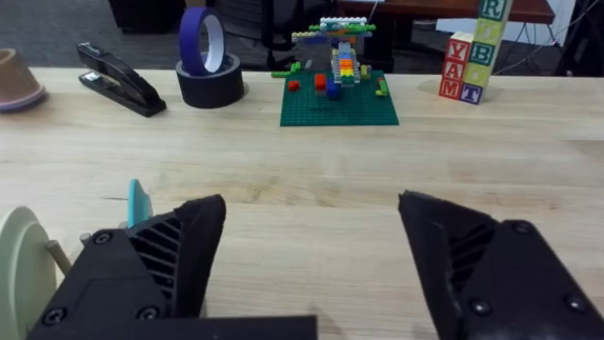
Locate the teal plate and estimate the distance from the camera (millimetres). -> x=135, y=203, 243 mm
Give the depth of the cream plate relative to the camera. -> 220 mm
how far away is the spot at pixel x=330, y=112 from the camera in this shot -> 541 mm
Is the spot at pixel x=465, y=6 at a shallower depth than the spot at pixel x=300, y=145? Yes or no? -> No
